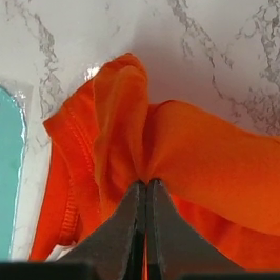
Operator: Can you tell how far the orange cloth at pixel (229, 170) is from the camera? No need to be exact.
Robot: 24 centimeters
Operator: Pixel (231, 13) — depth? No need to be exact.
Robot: 27 centimeters
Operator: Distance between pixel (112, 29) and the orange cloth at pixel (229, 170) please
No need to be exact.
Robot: 12 centimeters
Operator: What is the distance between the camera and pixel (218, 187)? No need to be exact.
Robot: 24 centimeters
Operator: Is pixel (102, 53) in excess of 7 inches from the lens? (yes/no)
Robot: yes
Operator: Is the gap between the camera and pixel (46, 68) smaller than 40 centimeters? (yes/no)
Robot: yes
